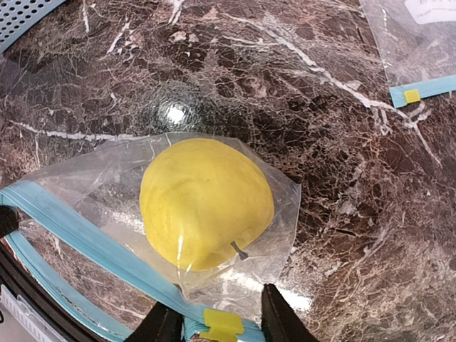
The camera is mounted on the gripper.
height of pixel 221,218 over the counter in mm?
75 millimeters.

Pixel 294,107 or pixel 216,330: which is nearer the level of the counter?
Pixel 294,107.

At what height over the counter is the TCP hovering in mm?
90 millimeters.

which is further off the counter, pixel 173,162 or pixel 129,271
Pixel 129,271.

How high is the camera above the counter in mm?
182 millimeters.

